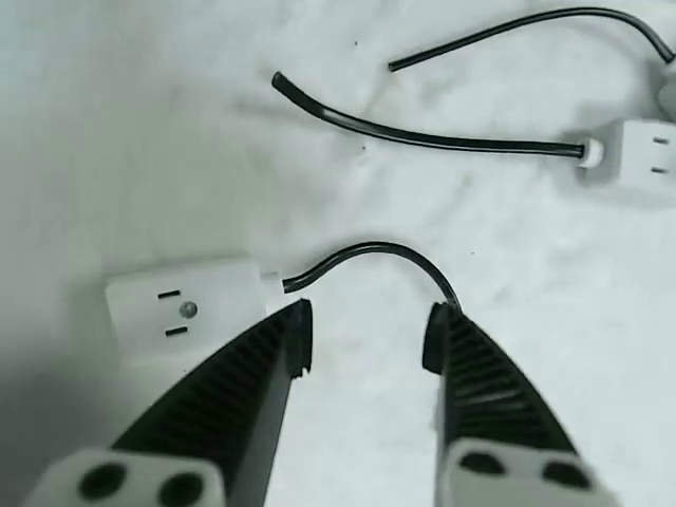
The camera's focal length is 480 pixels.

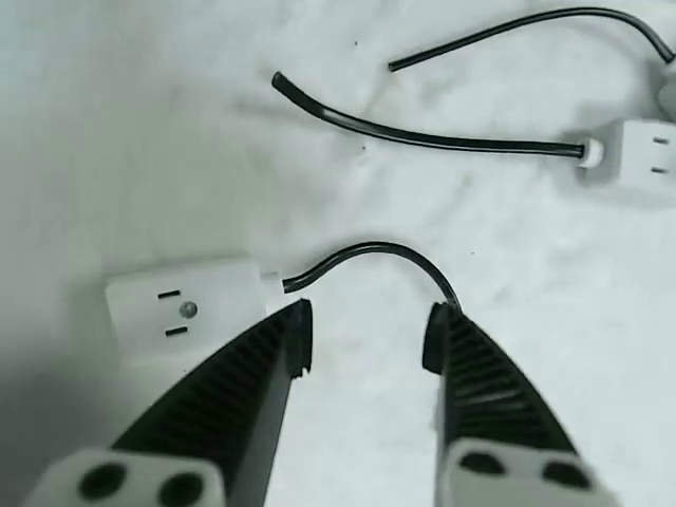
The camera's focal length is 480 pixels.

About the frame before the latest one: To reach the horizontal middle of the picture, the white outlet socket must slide right.
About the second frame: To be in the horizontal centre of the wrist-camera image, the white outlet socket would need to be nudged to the right.
